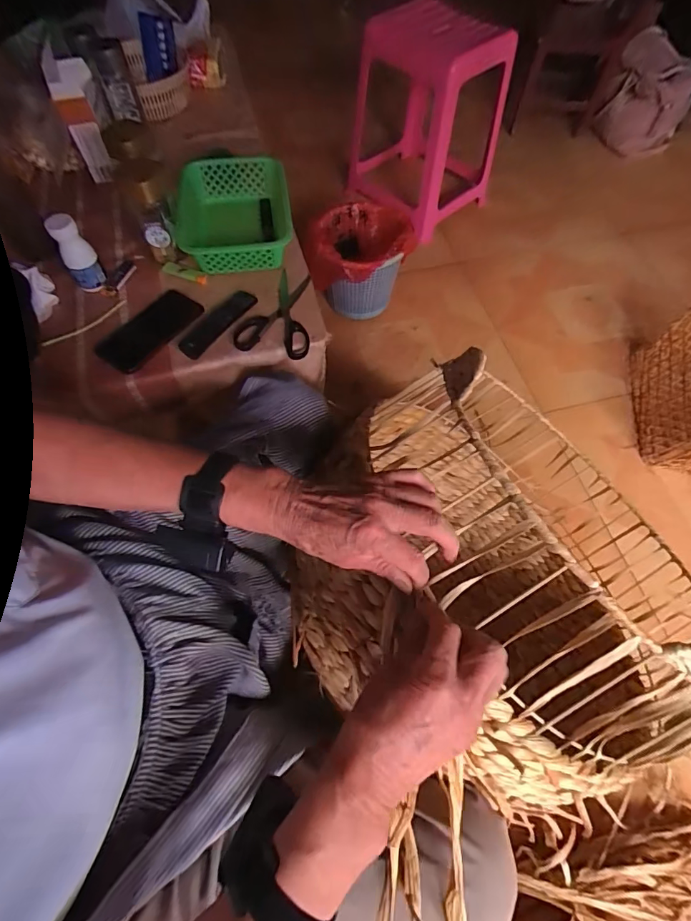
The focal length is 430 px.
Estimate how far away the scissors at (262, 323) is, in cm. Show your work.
Edges: (285, 271), (285, 351)
Physical size across the line of sight: about 13.0 cm
Apparent size = 351 - 271 = 80 px
Distance from the camera = focal length * physical size / apparent size = 430 * 13.0 / 80 = 69.9 cm
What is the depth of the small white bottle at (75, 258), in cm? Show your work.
Edges: (52, 214), (102, 290)
Physical size across the line of sight: about 14.1 cm
Apparent size = sqrt((102 - 52)^2 + (290 - 214)^2) = 91 px
Distance from the camera = focal length * physical size / apparent size = 430 * 14.1 / 91 = 66.6 cm
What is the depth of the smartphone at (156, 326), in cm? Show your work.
Edges: (108, 365), (192, 299)
Physical size across the line of sight: about 16.6 cm
Apparent size = sqrt((192 - 108)^2 + (365 - 299)^2) = 107 px
Distance from the camera = focal length * physical size / apparent size = 430 * 16.6 / 107 = 66.7 cm
